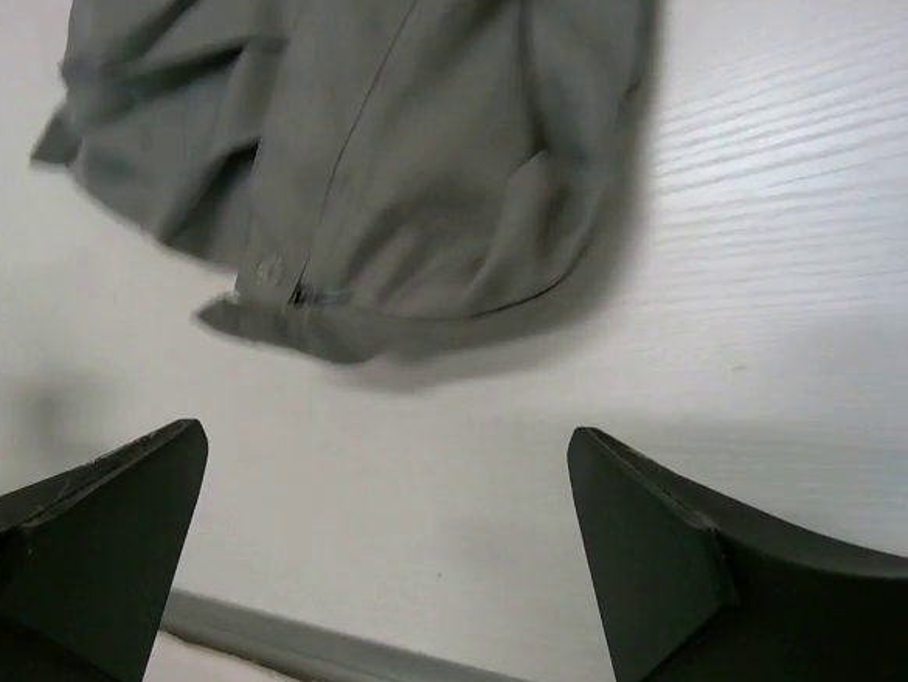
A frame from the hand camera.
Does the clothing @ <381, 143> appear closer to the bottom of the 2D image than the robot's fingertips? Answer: No.
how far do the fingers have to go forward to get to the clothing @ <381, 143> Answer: The clothing @ <381, 143>: 0.143 meters.
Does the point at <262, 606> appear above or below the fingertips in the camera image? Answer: In the camera image, the point at <262, 606> is below the fingertips.
